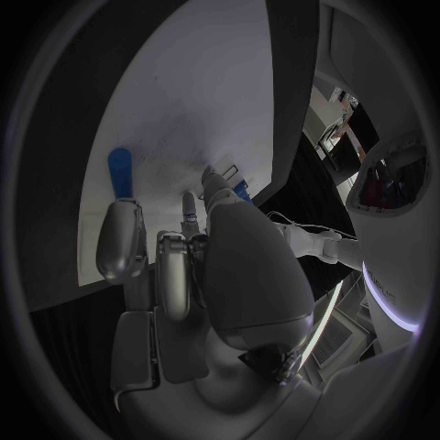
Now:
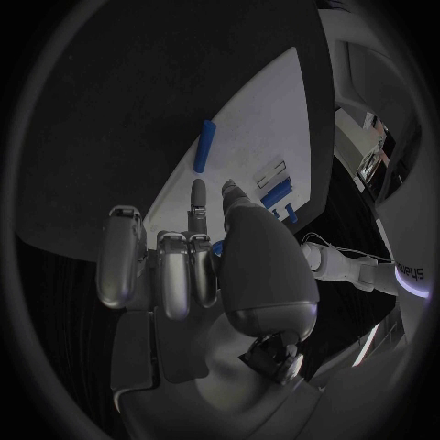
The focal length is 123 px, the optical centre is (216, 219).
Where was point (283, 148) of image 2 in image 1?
[233, 146]
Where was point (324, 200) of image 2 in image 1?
[286, 177]
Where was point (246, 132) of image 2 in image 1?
[161, 142]
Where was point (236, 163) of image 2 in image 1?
[159, 186]
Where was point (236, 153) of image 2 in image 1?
[155, 175]
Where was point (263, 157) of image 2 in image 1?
[201, 164]
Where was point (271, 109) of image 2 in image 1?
[206, 92]
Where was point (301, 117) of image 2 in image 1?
[262, 99]
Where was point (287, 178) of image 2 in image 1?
[240, 181]
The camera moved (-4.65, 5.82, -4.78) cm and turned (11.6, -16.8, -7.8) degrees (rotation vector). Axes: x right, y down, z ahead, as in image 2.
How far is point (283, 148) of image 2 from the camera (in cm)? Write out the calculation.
Match in image 1: (233, 146)
Lens distortion: too large to triangulate
Estimated depth ≈ 16.8 cm
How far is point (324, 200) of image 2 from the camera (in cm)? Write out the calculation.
Match in image 1: (286, 177)
Lens distortion: too large to triangulate
Estimated depth ≈ 39.8 cm
